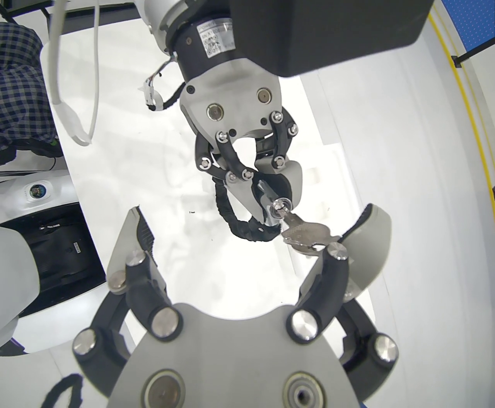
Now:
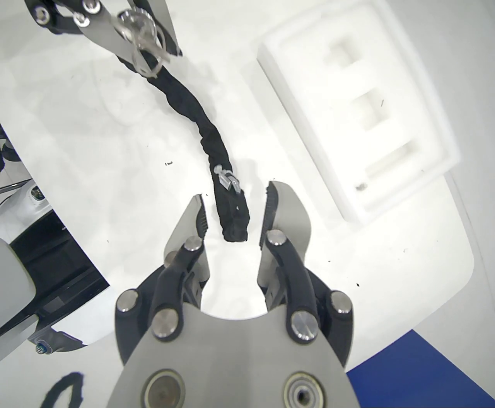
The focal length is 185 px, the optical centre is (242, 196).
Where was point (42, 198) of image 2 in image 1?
[39, 197]
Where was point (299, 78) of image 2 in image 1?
hidden
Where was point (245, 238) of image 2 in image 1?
hidden
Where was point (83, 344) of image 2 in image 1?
[24, 352]
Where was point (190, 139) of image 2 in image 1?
[211, 199]
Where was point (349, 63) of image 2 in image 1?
[315, 180]
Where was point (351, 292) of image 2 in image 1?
hidden
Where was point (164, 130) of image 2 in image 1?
[196, 189]
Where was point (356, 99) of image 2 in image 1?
[316, 202]
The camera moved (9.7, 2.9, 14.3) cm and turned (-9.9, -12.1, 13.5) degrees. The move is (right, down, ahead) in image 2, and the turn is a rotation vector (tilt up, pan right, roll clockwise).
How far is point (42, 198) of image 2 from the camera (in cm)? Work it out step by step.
In image 1: (39, 197)
Lens distortion: too large to triangulate
Depth ≈ 51.9 cm
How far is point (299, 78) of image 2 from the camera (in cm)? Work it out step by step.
In image 1: hidden, so can't triangulate
Depth ≈ 25.1 cm
